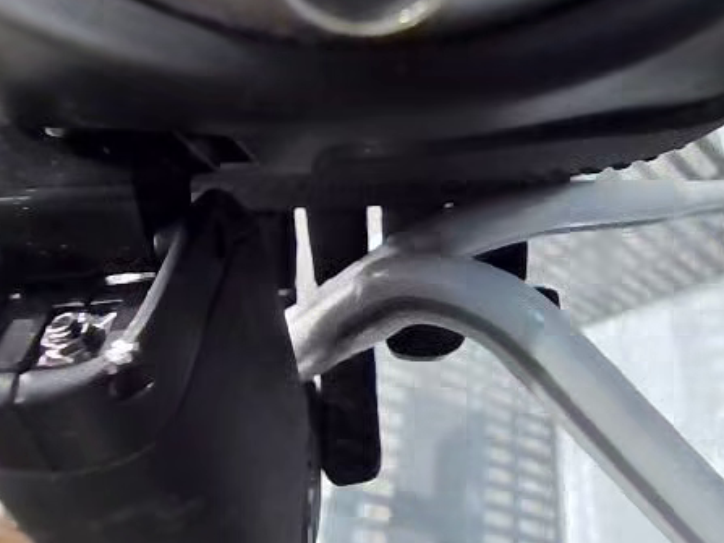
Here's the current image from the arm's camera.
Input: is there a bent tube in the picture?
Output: yes, there's a bent grey tube in view.
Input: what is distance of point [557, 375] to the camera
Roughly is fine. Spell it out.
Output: Eighty-nine millimetres
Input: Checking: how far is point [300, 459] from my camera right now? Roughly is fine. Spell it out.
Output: Eighty-two millimetres
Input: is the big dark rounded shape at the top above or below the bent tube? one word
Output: above
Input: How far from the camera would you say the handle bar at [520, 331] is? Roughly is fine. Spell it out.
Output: Eighty-nine millimetres
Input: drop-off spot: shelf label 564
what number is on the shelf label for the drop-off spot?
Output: shelf 564
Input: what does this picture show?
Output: it's a close-up of black gripper parts and bent grey tubes, with a pale, bright background that has striped shadows.
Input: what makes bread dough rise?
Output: yeast
